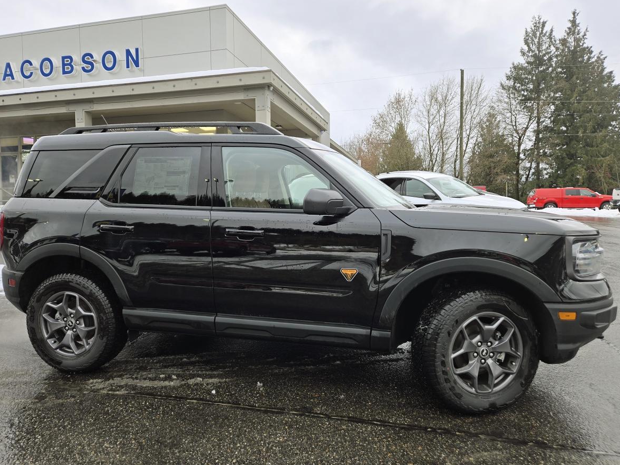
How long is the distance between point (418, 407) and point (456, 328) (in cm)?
63

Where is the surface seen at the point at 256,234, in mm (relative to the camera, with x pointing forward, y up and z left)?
(2989, -15, 377)

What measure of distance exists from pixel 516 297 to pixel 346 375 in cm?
141

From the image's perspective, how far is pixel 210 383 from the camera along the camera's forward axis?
3247mm

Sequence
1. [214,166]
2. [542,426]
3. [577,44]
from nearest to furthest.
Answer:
[542,426]
[214,166]
[577,44]

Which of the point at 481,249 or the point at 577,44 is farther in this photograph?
the point at 577,44

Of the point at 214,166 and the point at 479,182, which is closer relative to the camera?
the point at 214,166

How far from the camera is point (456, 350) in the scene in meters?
2.81

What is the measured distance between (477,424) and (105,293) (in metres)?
2.90

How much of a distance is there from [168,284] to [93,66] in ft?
55.0

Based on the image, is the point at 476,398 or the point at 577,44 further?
the point at 577,44

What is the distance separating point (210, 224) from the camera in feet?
10.2

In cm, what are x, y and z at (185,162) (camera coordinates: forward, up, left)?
(330, 55, 97)

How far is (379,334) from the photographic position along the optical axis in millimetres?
2862

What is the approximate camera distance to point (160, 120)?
602 inches

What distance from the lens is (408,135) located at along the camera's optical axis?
38308mm

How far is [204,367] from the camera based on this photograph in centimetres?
356

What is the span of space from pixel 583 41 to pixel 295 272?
56610 millimetres

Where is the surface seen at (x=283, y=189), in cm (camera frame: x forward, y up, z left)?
(313, 31, 20)

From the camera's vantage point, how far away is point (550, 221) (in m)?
2.71

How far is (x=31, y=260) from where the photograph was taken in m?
3.45

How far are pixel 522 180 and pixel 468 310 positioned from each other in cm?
4970

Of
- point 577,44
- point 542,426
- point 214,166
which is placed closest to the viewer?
point 542,426
